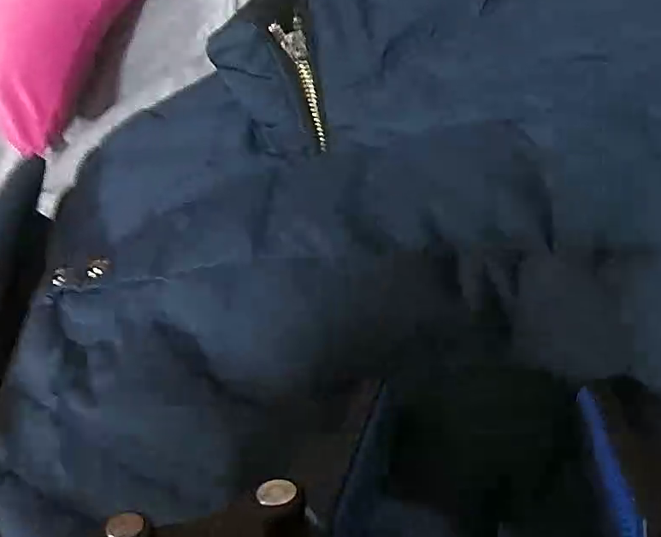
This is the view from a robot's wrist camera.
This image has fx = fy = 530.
**Estimate how far the spot at pixel x=616, y=504 lies from the spot at pixel x=563, y=233 in the physical scene. (Unit: inches) Leave out the unit.**
3.0

**Point to a puffy navy jacket, then give the depth in inches. Write "not visible" for anything that's not in the picture.**
x=643, y=165, 4.9 in

